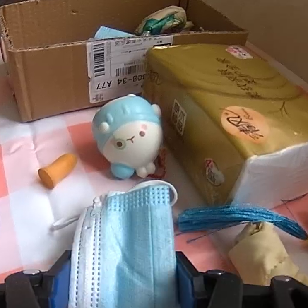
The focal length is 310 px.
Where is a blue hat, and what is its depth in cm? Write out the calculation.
Pixel: (126, 109)
Edge pixels: (92, 131), (152, 105)
Apparent span = √((152 − 92)² + (131 − 105)²) = 65 px
Physical span ≈ 4.2 cm
Distance = focal length × physical span ÷ apparent span = 310 × 4.2 ÷ 65 = 20.0 cm
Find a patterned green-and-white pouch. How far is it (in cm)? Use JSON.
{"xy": [163, 19], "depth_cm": 27.7}
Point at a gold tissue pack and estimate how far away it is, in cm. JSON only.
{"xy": [236, 118], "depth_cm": 16.4}
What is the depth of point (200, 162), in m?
0.19
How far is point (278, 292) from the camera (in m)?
0.08
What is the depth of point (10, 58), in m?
0.20
